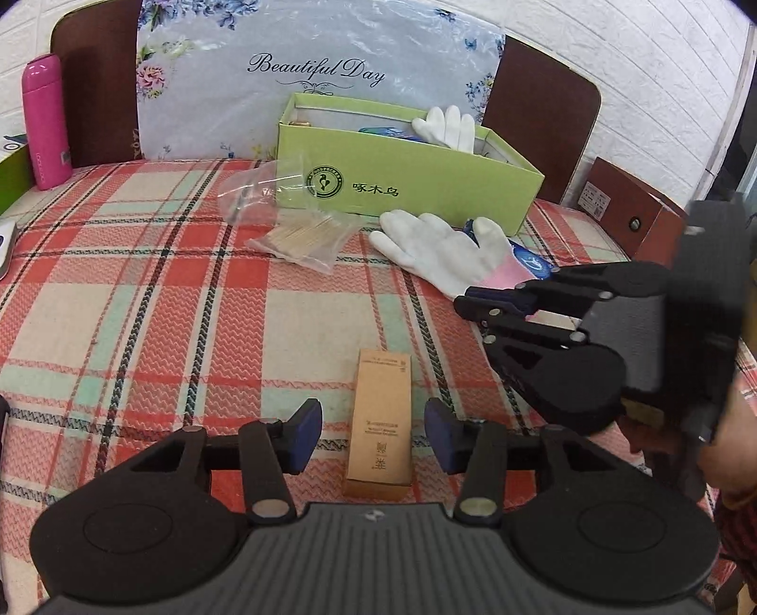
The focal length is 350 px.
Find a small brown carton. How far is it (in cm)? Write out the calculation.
Position in the image: (381, 426)
Opposite edges: (351, 419), (411, 425)
Apparent span = sqrt((411 - 351)^2 + (425 - 419)^2) = 60 px
Physical span ≈ 3.0 cm
Depth = focal length * physical span / apparent span = 350 * 3.0 / 60 = 17.5 cm
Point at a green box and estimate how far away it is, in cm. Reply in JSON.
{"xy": [407, 189], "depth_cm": 33.1}
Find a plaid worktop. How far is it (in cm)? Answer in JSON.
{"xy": [142, 294], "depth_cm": 22.0}
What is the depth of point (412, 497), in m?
0.17
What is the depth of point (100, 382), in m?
0.17
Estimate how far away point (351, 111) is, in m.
0.40
